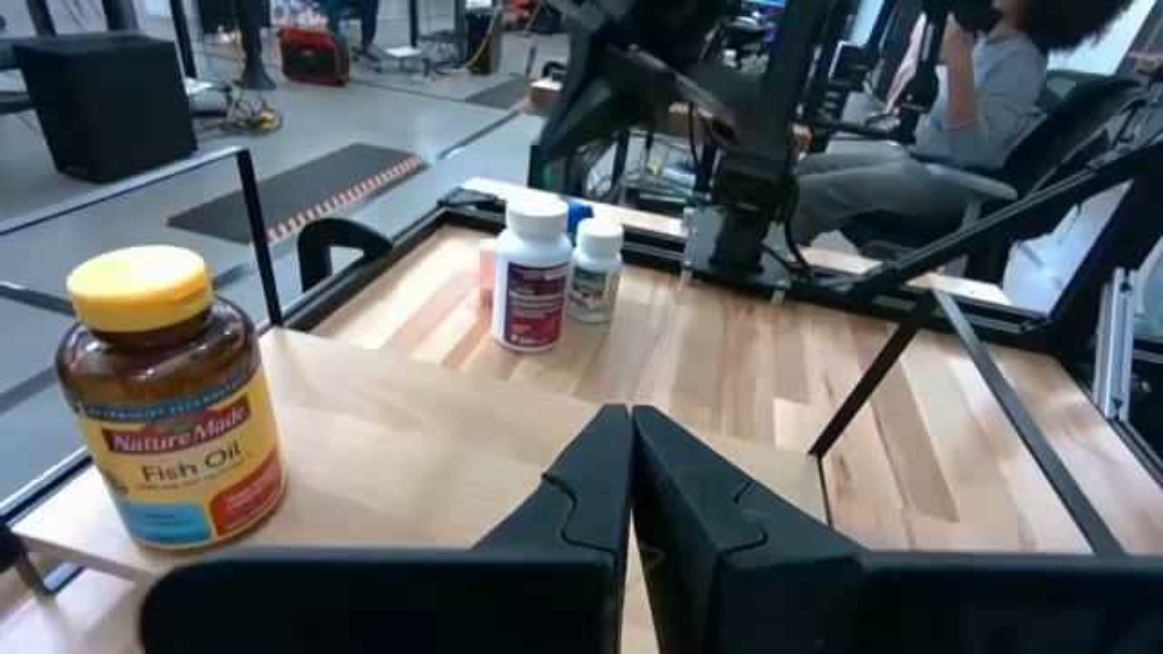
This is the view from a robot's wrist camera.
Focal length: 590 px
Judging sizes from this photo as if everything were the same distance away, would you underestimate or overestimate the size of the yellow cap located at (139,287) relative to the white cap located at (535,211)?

overestimate

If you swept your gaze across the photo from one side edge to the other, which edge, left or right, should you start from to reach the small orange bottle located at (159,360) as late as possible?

right

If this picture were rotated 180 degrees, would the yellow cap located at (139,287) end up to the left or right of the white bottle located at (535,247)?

right

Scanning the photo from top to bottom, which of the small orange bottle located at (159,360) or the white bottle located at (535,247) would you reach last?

the small orange bottle

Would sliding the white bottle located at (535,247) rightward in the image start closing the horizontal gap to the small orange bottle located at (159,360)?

no

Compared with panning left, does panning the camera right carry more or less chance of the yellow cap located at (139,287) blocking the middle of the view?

less

